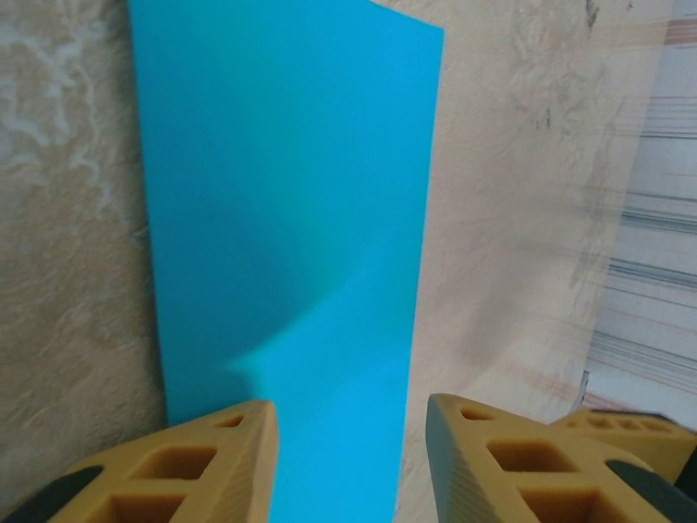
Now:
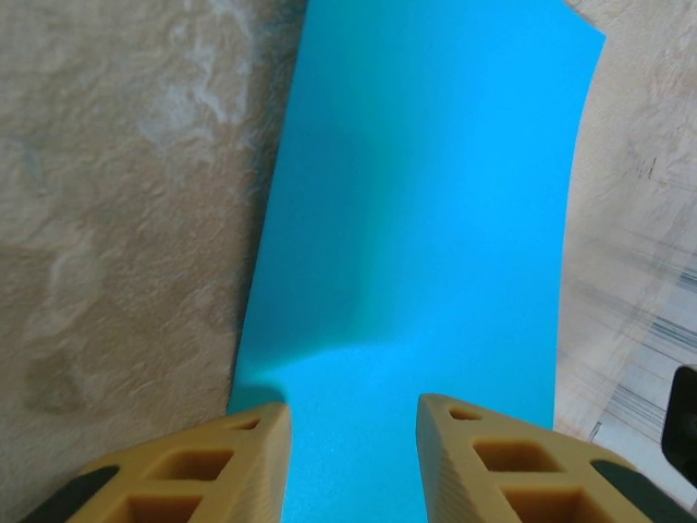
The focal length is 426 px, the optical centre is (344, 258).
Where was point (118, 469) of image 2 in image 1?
on the gripper
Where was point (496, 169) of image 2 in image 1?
[371, 144]
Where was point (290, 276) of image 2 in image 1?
[172, 280]
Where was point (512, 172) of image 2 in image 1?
[391, 144]
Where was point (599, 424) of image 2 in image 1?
[587, 373]
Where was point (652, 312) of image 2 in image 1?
[604, 254]
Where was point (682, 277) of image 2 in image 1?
[623, 216]
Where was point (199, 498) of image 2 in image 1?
on the gripper
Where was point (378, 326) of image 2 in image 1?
[290, 314]
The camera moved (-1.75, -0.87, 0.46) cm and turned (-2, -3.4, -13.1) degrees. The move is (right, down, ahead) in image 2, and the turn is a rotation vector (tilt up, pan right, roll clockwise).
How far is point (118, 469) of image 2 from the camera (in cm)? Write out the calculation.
Same point in image 1: it moves with the camera, so can't triangulate
Depth by eye ≈ 6.4 cm
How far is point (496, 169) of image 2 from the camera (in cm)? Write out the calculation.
Same point in image 1: (371, 144)
Lens distortion: small
Without the rotation = (371, 144) rotated by (2, 3.4, 13.1) degrees = (424, 139)
Parallax in x = 424 − 496 = -72 px
Pixels from centre = 424 − 344 = 80 px
Depth = (focal length × move right − pixels from centre × move ahead) ÷ parallax = (426 × (-1.75) − 80 × 0.46) ÷ (-72) = (-745.5 − 36.8) ÷ (-72) = -782.3 ÷ (-72) = 10.9 cm
